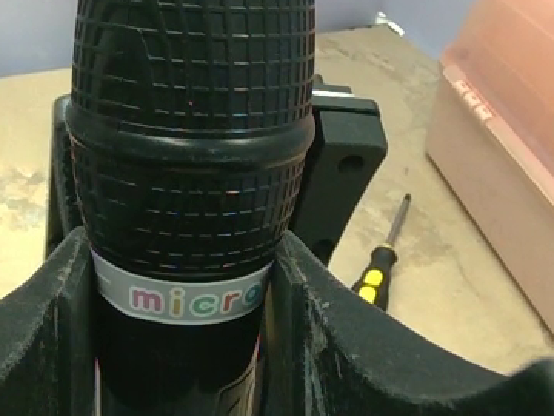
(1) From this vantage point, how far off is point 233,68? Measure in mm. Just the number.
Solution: 103
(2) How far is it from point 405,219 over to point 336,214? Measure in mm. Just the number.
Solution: 429
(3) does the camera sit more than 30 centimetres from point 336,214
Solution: no
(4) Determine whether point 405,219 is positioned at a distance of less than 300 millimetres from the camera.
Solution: no
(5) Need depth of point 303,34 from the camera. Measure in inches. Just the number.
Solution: 4.4
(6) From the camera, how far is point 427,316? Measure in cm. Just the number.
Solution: 54.6
